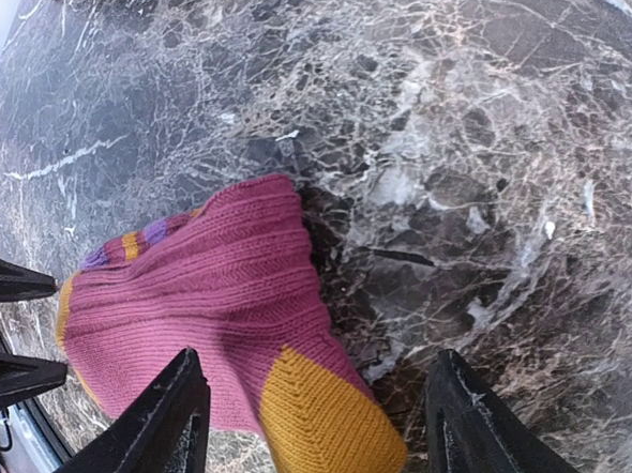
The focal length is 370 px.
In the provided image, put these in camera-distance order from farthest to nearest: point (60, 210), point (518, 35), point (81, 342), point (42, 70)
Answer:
point (42, 70)
point (60, 210)
point (81, 342)
point (518, 35)

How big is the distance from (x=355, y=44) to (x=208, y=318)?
11.3cm

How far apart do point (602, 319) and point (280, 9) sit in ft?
0.566

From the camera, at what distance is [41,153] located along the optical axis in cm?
24.6

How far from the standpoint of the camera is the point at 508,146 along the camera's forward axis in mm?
100

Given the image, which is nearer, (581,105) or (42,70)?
(581,105)

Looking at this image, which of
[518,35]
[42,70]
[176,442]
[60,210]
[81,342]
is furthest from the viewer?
[42,70]

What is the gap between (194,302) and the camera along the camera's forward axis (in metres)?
0.110

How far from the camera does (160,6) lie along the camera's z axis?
18.0 cm

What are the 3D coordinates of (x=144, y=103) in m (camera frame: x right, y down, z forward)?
(-0.096, -0.075, 0.181)

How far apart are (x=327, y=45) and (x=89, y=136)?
0.171m

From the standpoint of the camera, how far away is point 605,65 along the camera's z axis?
3.34 inches

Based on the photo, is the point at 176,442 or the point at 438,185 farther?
the point at 438,185

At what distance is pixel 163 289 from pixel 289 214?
0.050 metres

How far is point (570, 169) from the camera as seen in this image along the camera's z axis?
0.293 feet

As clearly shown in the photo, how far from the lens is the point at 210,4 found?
161mm

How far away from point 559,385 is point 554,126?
7.7cm

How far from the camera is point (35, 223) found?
24.1 cm

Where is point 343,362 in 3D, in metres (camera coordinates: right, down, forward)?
(0.008, 0.036, 0.100)

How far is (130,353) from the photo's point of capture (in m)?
0.124

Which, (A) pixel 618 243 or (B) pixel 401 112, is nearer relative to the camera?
(A) pixel 618 243

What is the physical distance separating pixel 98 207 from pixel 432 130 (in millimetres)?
188

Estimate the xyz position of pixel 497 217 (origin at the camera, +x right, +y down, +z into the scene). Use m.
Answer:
(0.053, -0.006, 0.099)
